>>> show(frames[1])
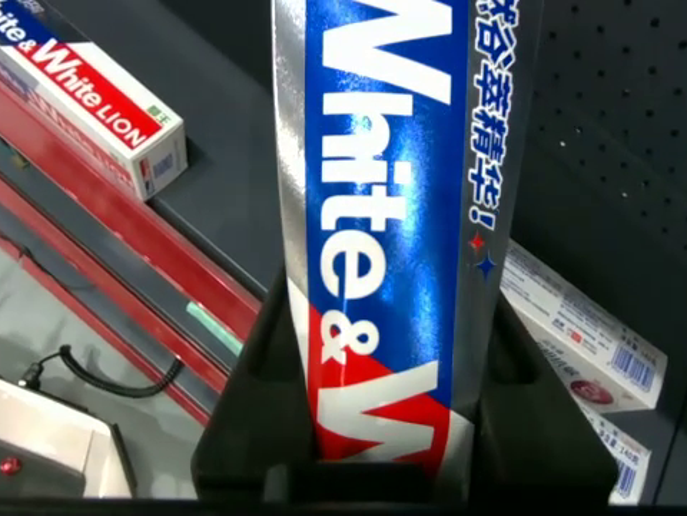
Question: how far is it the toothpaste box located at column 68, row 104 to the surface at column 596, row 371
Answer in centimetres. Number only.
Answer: 36.0

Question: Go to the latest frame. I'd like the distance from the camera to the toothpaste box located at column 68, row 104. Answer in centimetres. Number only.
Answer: 27.4

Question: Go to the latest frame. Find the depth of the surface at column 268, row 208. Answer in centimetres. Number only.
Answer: 33.6

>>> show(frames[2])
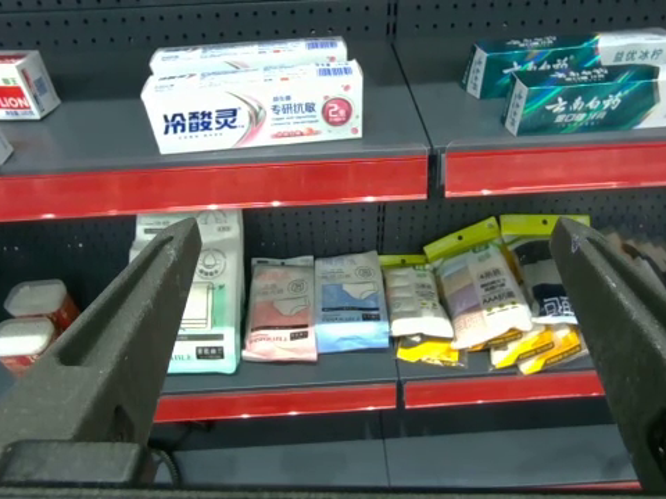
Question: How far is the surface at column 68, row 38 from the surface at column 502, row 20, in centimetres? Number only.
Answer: 58.5

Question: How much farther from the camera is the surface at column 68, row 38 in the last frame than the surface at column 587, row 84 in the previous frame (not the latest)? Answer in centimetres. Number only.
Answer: 21.6

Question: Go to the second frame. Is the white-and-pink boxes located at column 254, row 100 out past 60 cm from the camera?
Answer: no

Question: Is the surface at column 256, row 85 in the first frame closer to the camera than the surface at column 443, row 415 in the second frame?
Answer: yes

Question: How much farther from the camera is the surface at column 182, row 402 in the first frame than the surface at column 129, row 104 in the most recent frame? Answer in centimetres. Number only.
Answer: 50.2

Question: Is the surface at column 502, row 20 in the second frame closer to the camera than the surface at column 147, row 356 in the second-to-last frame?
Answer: yes

